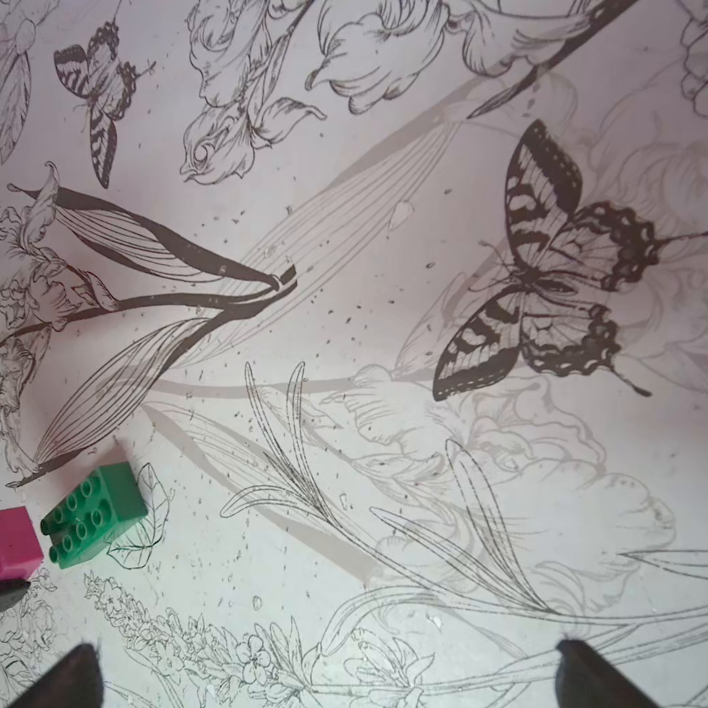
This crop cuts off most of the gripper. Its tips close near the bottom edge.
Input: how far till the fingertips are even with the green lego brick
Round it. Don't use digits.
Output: fourteen centimetres
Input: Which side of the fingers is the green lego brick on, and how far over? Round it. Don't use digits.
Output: left by twelve centimetres
